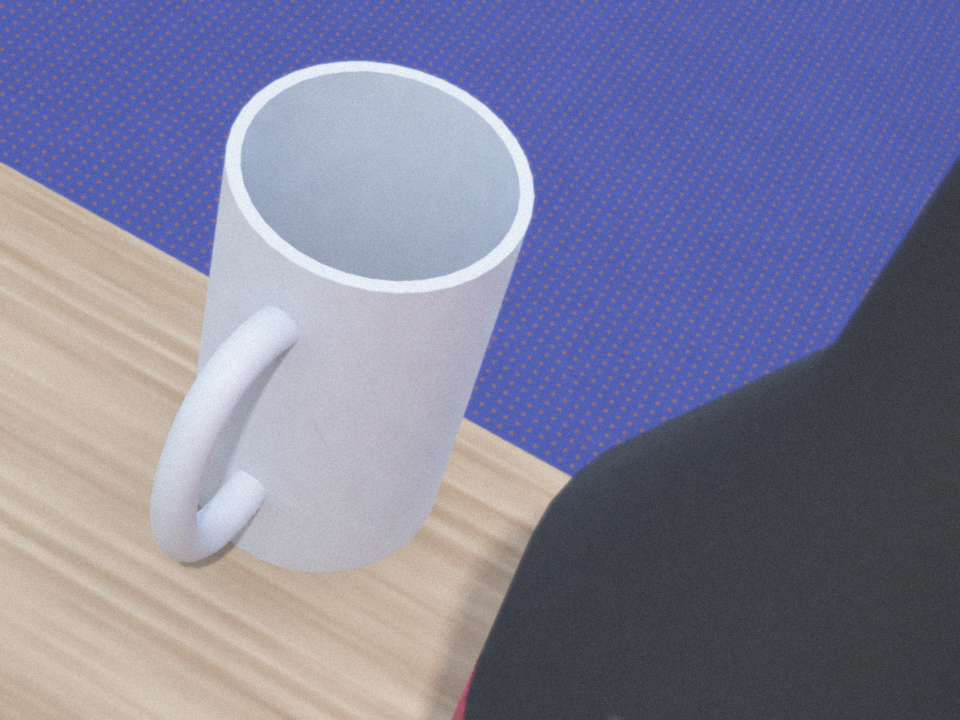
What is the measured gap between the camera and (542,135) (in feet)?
5.777

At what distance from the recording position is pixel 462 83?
1782mm

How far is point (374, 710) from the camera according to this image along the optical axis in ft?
1.397

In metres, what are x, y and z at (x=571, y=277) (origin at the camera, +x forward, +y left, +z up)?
(1.656, -0.085, 0.077)

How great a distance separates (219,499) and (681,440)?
0.216 m

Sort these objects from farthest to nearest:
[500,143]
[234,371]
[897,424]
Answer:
[500,143], [234,371], [897,424]

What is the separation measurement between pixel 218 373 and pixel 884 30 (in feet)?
5.661

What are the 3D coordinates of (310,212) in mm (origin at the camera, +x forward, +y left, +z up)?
(430, 41, 36)

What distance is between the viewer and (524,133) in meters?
1.757

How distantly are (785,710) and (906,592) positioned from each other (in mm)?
21

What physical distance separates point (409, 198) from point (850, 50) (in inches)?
62.85

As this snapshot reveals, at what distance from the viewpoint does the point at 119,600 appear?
43.0 centimetres

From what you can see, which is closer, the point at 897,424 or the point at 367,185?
the point at 897,424

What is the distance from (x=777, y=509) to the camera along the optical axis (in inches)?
7.76

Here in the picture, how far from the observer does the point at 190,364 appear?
18.73 inches

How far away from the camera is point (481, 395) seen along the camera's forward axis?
155.1 cm

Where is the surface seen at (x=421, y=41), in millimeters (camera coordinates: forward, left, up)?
(1807, 59, 323)

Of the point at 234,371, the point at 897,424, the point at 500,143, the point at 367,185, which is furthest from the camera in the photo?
the point at 367,185

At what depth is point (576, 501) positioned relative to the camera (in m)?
0.236

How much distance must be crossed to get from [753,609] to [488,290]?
183 millimetres

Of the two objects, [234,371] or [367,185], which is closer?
[234,371]

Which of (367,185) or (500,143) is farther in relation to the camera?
(367,185)

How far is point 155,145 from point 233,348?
4.353 feet
